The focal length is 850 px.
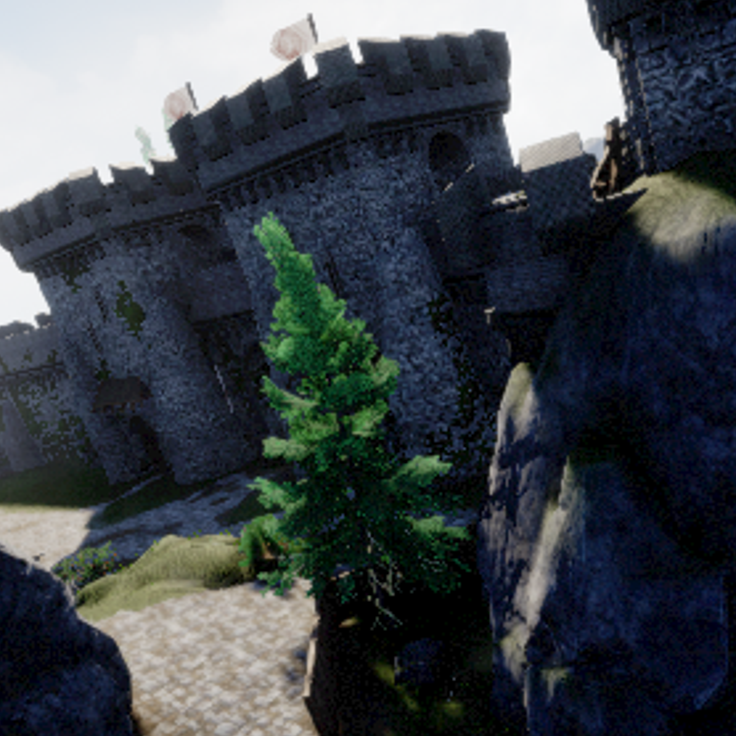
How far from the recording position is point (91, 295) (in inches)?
2082

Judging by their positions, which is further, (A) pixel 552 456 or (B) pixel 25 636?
(A) pixel 552 456

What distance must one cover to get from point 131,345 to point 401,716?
37.0 m

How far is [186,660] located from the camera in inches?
860

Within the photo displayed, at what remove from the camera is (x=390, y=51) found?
1382 inches

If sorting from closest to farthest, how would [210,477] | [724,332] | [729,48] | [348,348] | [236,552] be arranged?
[724,332], [729,48], [348,348], [236,552], [210,477]

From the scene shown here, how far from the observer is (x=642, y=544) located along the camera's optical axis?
50.7ft

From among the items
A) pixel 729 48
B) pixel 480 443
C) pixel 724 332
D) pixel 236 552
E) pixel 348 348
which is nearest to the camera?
pixel 724 332

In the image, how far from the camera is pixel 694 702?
47.0 feet

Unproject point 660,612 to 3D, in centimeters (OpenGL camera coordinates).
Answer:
(555, -465, -1499)

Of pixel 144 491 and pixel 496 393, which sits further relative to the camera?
pixel 144 491

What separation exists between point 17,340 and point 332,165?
4023cm

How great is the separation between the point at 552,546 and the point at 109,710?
9725 mm

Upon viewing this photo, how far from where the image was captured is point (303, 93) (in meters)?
35.3

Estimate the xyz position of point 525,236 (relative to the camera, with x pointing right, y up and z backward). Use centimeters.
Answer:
(377, 296, -2013)

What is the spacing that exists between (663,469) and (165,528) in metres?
31.4

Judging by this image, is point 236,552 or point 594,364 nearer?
point 594,364

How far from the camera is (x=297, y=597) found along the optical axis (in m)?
24.6

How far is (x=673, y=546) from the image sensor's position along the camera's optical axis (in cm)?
1527

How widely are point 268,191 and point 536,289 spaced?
21192 mm

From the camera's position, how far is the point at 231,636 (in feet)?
74.2

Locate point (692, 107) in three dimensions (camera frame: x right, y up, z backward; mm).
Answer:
(6922, 5425, -18076)

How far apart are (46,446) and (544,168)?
6277 centimetres
